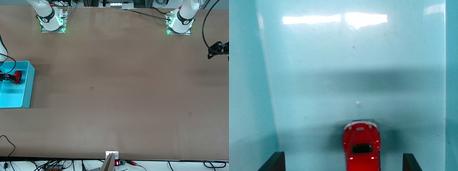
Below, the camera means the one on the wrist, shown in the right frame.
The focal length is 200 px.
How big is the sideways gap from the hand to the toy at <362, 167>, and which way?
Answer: 1.5 centimeters to the right
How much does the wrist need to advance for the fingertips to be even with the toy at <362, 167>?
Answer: roughly 5.8 centimeters
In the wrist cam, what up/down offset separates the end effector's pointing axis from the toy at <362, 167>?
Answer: 4.1 centimeters down
